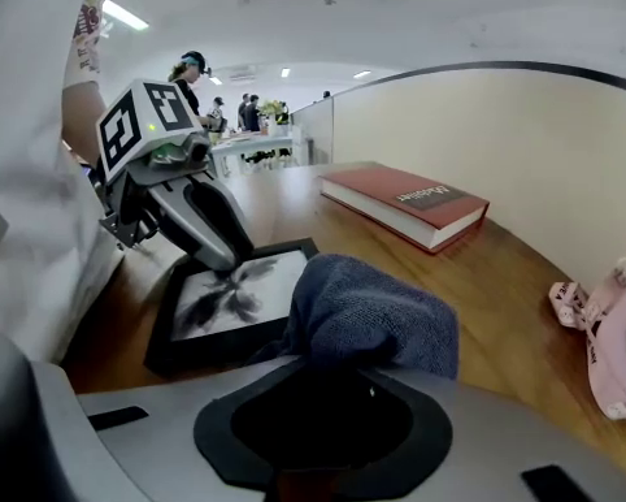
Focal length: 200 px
<question>For this image, determine the depth of point column 444, row 252. Reply in plain English.</question>
<answer>The camera sees point column 444, row 252 at a depth of 0.201 meters.</answer>
<question>How far does the camera sit from point column 295, row 152? Reply in plain English.</question>
<answer>In camera coordinates, point column 295, row 152 has a depth of 1.246 meters.</answer>
<question>Is point column 488, row 363 farther from the camera than point column 257, row 269, or is it the other way around? Reply in plain English.</question>
<answer>Between point column 488, row 363 and point column 257, row 269, the more distant from the lens is point column 257, row 269.</answer>
<question>Work out how far point column 363, row 291 is from point column 488, row 363. Reply in plain English.</question>
<answer>A straight line from point column 363, row 291 to point column 488, row 363 would be 0.114 meters long.</answer>
<question>Less than 0.097 meters from the camera: is that where point column 490, row 134 is?</question>
<answer>No.</answer>
<question>how far is point column 379, row 324 from point column 490, row 134 in real life
Reply in plain English.</question>
<answer>The direct distance between point column 490, row 134 and point column 379, row 324 works out to 0.370 meters.</answer>
<question>How far would I have to move to get from point column 295, row 152 to point column 444, row 252 in a straight line? Reply in plain English.</question>
<answer>Between point column 295, row 152 and point column 444, row 252, the distance is 1.267 meters.</answer>
